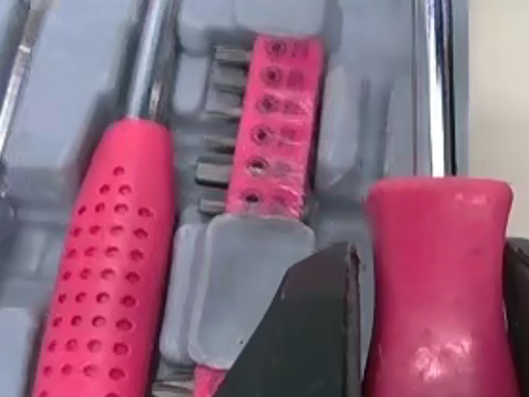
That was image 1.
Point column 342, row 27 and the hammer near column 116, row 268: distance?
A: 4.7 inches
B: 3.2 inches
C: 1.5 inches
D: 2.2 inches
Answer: B: 3.2 inches
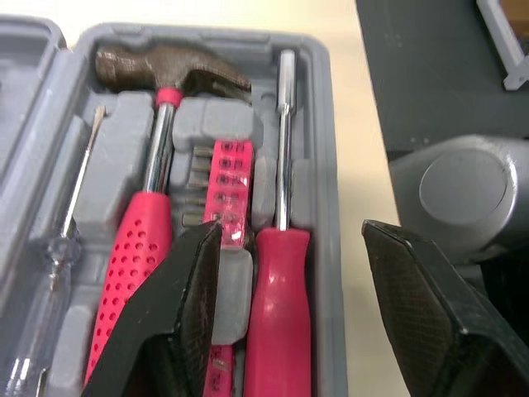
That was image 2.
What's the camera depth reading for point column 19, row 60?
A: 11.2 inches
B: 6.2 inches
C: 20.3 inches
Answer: B: 6.2 inches
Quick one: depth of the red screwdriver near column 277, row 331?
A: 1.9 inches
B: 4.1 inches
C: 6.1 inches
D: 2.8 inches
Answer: B: 4.1 inches
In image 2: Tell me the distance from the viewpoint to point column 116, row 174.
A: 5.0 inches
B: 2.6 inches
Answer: A: 5.0 inches
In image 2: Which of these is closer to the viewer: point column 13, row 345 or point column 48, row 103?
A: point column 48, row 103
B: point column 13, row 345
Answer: B: point column 13, row 345
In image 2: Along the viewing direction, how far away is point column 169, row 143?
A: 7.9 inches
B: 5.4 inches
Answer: B: 5.4 inches
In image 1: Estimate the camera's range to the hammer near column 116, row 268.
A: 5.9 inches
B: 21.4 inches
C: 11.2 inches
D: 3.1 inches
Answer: A: 5.9 inches
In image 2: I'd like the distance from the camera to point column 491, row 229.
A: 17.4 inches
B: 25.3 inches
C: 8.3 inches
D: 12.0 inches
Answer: C: 8.3 inches
